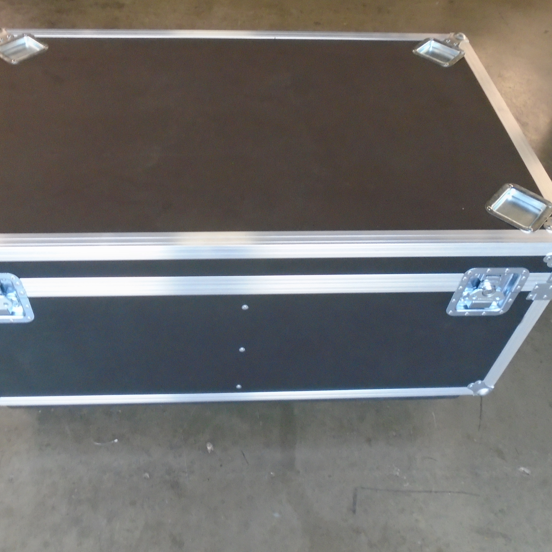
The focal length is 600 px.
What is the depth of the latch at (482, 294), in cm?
101.5
